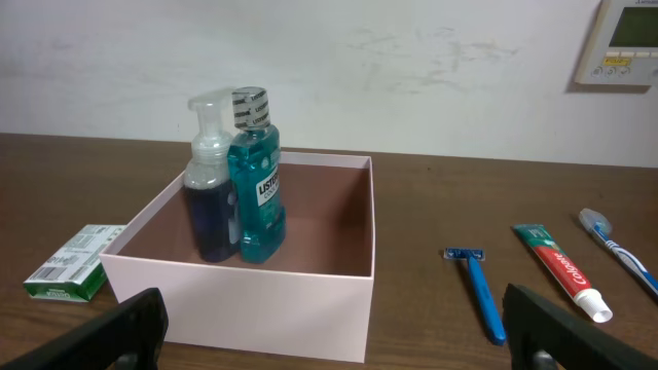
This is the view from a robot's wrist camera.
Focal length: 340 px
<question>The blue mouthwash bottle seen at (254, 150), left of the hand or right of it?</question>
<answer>Left.</answer>
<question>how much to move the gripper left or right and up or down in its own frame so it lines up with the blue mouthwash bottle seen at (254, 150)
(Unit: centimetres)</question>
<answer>6.6 centimetres to the left / 2.6 centimetres down.</answer>
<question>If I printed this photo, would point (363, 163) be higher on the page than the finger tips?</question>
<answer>Yes.</answer>
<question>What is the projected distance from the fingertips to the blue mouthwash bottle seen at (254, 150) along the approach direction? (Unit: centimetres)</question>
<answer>21.3 centimetres.</answer>
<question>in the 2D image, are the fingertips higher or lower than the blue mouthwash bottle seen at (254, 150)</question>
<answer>Lower.</answer>
